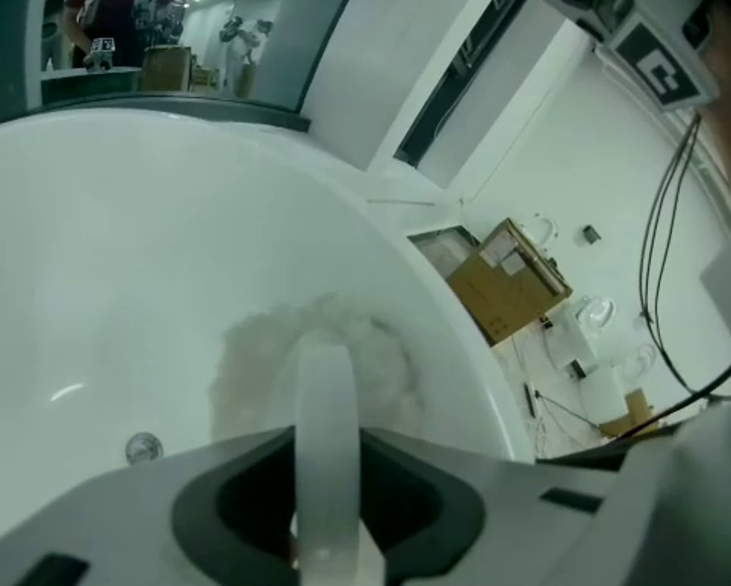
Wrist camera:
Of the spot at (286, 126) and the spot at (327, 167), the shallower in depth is the spot at (327, 167).
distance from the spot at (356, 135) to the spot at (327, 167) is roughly 18.3 centimeters
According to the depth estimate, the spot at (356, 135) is 61.5 centimeters from the camera.
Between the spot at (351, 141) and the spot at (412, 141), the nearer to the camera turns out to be the spot at (351, 141).
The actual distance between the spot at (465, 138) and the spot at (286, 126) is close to 98.1 centimeters.
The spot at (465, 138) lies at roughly 111.6 centimeters from the camera.
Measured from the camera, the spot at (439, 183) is 128.6 centimeters away.
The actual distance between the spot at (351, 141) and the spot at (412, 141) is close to 80.6 centimeters.
